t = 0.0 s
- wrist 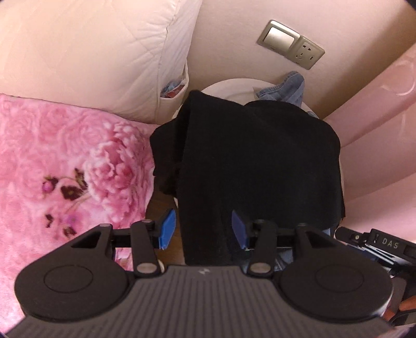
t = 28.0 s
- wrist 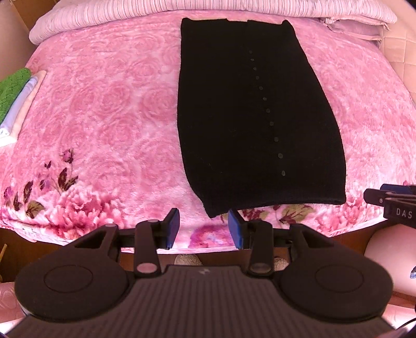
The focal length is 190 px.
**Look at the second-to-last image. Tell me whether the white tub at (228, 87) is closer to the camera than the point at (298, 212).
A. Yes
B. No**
B

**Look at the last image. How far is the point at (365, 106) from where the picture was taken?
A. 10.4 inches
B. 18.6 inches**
B

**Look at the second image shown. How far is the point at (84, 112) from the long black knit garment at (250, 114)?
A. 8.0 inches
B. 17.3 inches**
B

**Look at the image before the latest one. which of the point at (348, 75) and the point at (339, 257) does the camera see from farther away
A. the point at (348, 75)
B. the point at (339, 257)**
A

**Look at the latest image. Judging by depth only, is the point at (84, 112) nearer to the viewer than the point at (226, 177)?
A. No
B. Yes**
A

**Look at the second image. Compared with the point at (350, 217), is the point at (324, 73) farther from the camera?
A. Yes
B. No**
A

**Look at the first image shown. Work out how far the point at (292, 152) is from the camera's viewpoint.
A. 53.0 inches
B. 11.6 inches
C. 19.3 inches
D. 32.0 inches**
B

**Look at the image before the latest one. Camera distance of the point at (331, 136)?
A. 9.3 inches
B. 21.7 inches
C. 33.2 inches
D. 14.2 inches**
D

